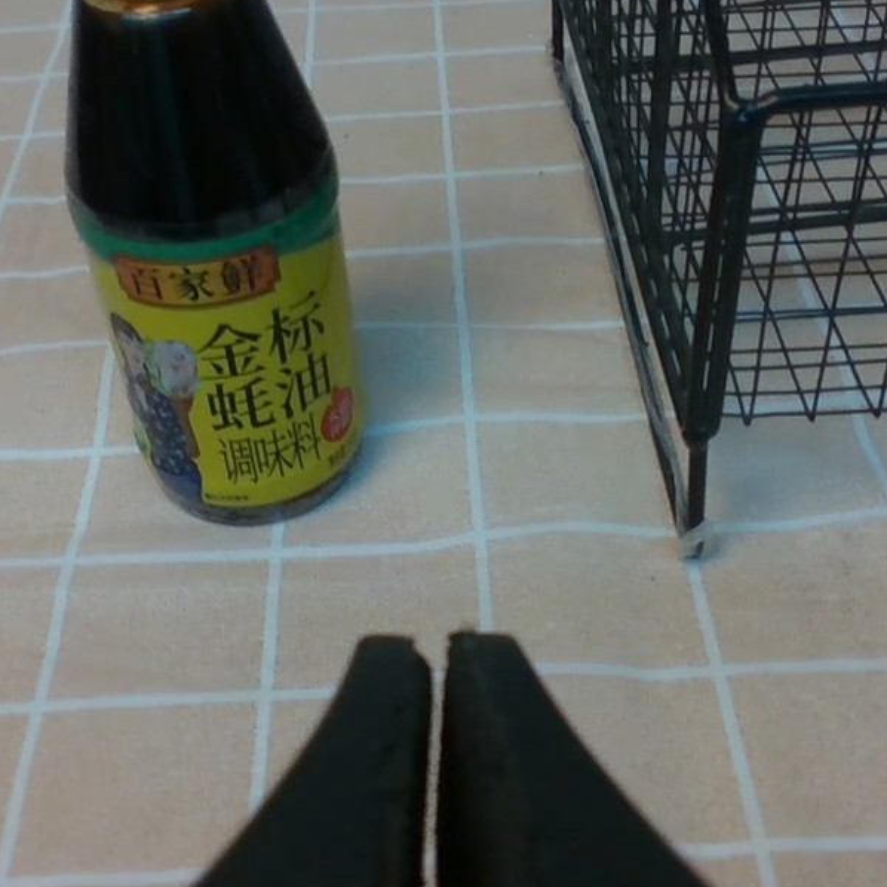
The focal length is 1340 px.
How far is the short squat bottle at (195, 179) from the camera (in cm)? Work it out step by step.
Physical size ≈ 5.5 cm
Edge pixels: (68, 194), (336, 164)
Apparent size = √((336 − 68)² + (194 − 164)²) = 270 px
Distance from the camera = focal length × physical size ÷ apparent size = 1340 × 5.5 ÷ 270 = 27.3 cm
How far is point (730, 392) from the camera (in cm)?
33.6
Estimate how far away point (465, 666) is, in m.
0.11
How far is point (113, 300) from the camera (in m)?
0.28
